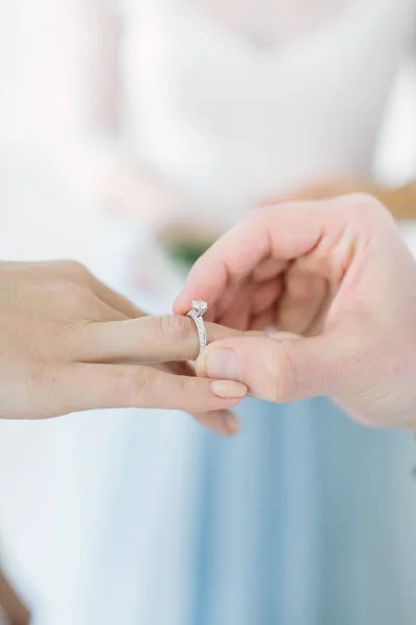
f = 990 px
Along the camera's viewing axis, the engagement ring at (200, 321) is 41 cm out.
The surface at (343, 513) sits 53 cm from the camera.
The Euclidean distance from the engagement ring at (200, 321) to the surface at (22, 486) measures 18 cm.
Along the camera's viewing axis, the surface at (22, 328) is 39 cm out.
From the lens, the surface at (22, 486) is about 53 cm away.
The estimated depth of the surface at (183, 344) from the camera is 40 cm.
The distance from the surface at (183, 344) to the surface at (22, 328) is 6 cm.
